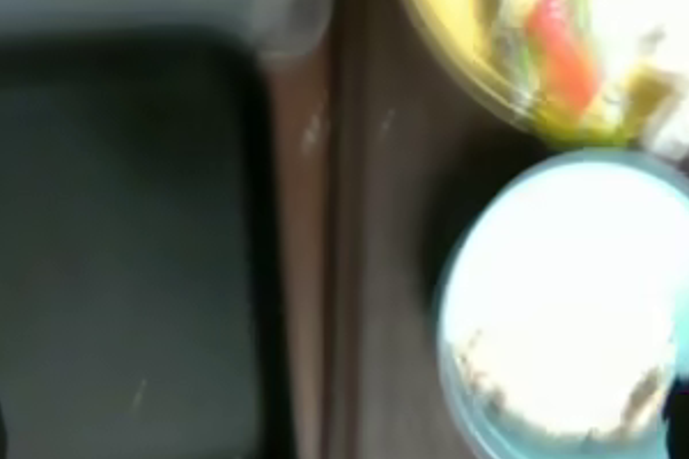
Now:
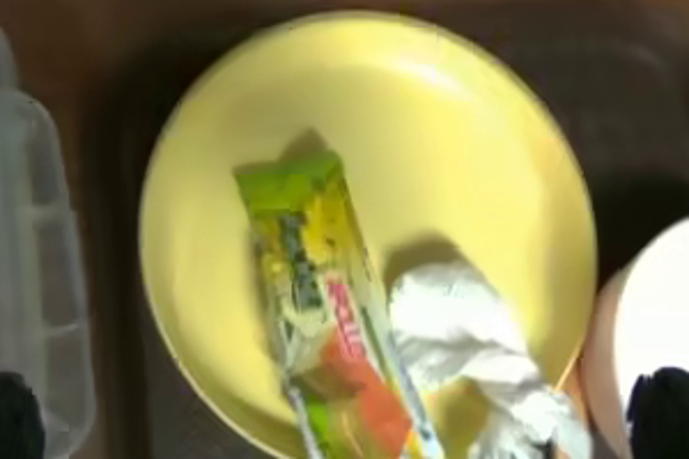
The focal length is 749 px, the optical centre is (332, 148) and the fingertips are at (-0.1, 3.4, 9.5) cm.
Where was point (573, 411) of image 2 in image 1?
out of view
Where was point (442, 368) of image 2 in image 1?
[632, 51]
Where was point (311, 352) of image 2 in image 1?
[518, 16]
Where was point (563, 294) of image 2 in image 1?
out of view
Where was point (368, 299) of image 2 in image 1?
out of view
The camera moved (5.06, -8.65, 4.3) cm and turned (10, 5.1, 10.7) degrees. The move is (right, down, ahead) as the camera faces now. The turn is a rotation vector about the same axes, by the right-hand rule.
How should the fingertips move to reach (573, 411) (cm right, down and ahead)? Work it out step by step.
In image 1: out of view, so can't triangulate
Depth by eye ≈ 26.5 cm
Right of the camera = (x - centre x) * depth / focal length = (573 - 332) * 26.5 / 749 = 8.5 cm
Down from the camera = (y - centre y) * depth / focal length = (411 - 148) * 26.5 / 749 = 9.3 cm
From the fingertips = (right, down, depth) - fingertips = (8.5, 9.3, 26.5) - (-0.1, 3.4, 9.5) = (8.6, 5.9, 17.0) cm
Is that point where the fingertips would close? no
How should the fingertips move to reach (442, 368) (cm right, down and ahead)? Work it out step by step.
In image 1: (632, 51)
Lens distortion: small
With the camera's turn undone = (632, 51) rotated by (-10, -5.1, -10.7) degrees = (544, 137)
Disparity in y = 137 - 368 = -231 px
Pixels from centre = 137 - 148 = -11 px
Depth = (focal length * move down - pixels from centre * move ahead) / disparity = (749 * (-8.65) - (-11) * 4.3) / (-231) = (-6478.85 - (-47.3)) / (-231) = -6431.55 / (-231) = 27.8 cm
Right of the camera = (x - centre x) * depth / focal length = (442 - 332) * 27.8 / 749 = 4.1 cm
Down from the camera = (y - centre y) * depth / focal length = (368 - 148) * 27.8 / 749 = 8.2 cm
From the fingertips = (right, down, depth) - fingertips = (4.1, 8.2, 27.8) - (-0.1, 3.4, 9.5) = (4.2, 4.8, 18.3) cm
Is that point where the fingertips would close? no
